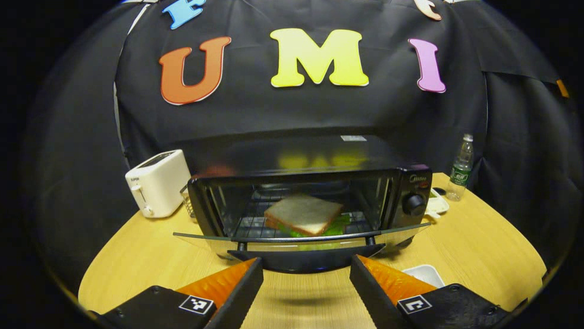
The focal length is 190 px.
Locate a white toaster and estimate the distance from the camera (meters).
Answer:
(156, 182), 0.403 meters

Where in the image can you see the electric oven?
(311, 193)

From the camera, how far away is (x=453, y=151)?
2.145 feet

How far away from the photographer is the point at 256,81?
1.917ft

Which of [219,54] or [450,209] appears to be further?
[219,54]

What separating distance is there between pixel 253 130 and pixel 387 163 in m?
0.49

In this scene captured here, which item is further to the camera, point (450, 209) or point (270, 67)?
point (270, 67)

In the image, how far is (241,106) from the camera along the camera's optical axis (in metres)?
0.60

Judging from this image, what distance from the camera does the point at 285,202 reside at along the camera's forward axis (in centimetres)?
34.0

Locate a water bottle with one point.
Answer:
[460, 166]

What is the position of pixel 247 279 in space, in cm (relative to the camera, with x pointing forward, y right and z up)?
(10.0, -3.2, -8.4)

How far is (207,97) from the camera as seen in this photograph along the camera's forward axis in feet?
1.93

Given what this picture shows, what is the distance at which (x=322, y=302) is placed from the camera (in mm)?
208

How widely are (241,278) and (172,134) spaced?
706 millimetres

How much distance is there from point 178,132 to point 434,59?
1.08 meters

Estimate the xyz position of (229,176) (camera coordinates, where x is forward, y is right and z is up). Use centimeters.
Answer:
(22.5, -7.8, -1.5)

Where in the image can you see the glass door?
(299, 241)

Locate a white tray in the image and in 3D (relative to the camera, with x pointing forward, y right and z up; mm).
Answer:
(421, 273), at (195, 200, -191)

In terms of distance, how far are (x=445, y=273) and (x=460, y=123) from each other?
31.24 inches

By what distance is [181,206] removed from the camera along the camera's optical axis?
0.50 metres

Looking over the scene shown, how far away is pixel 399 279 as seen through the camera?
0.274ft

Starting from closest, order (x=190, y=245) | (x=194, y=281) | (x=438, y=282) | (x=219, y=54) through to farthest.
(x=438, y=282)
(x=194, y=281)
(x=190, y=245)
(x=219, y=54)
